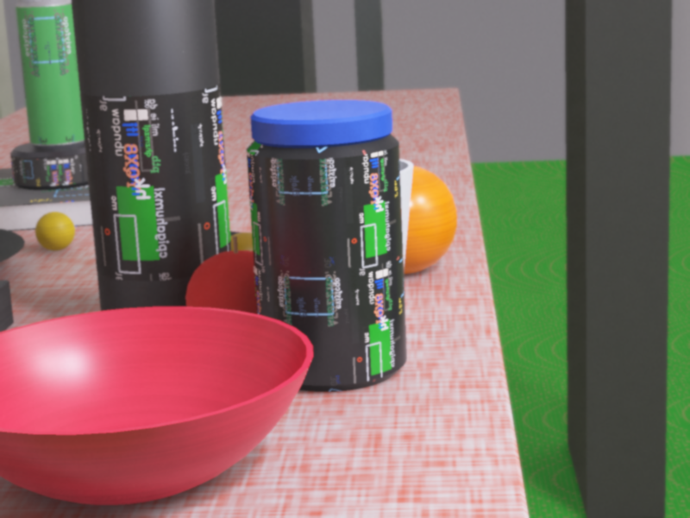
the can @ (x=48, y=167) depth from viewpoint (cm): 122.3
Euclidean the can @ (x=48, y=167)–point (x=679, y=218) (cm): 324.2
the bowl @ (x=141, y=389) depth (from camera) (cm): 71.3
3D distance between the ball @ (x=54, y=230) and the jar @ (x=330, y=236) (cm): 42.9
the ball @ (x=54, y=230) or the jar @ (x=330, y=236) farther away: ball
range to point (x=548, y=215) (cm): 432.0
